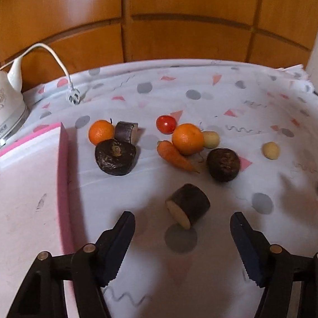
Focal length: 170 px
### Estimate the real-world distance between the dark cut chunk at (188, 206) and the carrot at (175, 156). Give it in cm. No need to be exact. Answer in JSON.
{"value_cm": 8}

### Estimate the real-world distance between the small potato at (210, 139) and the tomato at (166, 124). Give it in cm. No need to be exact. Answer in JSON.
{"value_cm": 7}

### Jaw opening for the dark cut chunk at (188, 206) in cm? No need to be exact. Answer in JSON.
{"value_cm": 4}

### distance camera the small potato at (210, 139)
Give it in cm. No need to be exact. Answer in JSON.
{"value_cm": 22}

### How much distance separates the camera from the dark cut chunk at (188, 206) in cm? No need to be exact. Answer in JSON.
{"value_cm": 14}

